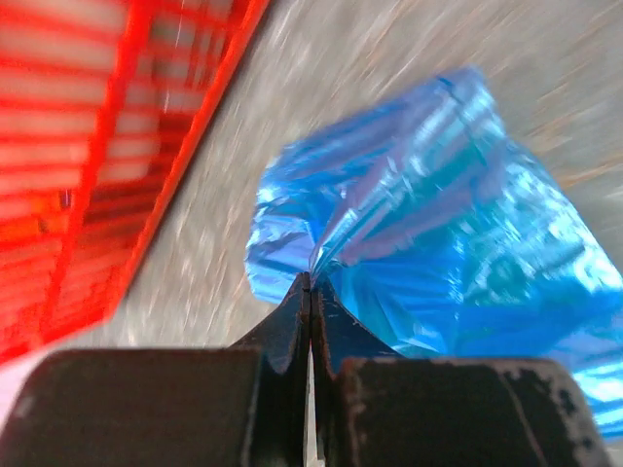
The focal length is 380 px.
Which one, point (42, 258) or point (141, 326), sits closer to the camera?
point (42, 258)

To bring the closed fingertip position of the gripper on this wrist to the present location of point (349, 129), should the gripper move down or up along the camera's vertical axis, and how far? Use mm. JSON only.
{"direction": "up", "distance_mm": 64}

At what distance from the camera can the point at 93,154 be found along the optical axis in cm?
16.2

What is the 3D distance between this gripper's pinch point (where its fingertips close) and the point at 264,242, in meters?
0.04

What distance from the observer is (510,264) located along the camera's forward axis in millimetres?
133

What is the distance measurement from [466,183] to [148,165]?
15.2cm

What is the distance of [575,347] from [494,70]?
97 mm

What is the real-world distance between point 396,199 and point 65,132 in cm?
13.1

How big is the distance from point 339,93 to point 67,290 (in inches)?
7.80

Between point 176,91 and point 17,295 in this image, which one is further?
point 17,295

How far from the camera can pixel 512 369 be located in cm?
3.3

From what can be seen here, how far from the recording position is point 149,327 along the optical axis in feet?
0.95

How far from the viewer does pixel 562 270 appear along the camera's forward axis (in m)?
0.12

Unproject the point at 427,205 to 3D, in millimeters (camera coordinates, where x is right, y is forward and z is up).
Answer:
(42, 144, 11)

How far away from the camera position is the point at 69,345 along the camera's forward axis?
1.281ft

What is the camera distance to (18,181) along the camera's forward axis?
148 millimetres

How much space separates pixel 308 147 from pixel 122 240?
0.13m

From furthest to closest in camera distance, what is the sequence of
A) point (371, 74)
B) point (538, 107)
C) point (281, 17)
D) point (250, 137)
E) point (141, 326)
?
point (141, 326)
point (250, 137)
point (281, 17)
point (371, 74)
point (538, 107)

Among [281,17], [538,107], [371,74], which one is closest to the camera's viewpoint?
[538,107]

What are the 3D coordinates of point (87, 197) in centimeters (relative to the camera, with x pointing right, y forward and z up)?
(-11.0, 18.0, 1.7)

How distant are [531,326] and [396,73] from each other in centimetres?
10.6

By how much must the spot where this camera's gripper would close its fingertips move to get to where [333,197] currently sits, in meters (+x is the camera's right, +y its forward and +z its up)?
(0.009, 0.015, 0.035)

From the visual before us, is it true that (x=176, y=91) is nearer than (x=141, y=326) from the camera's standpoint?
Yes

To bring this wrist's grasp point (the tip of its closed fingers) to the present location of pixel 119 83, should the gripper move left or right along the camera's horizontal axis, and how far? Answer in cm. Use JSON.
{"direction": "left", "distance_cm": 7.3}

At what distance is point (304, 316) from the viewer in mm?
101

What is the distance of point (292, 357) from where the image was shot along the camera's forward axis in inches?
2.81

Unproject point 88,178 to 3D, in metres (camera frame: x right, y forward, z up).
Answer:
(-0.103, 0.170, 0.025)
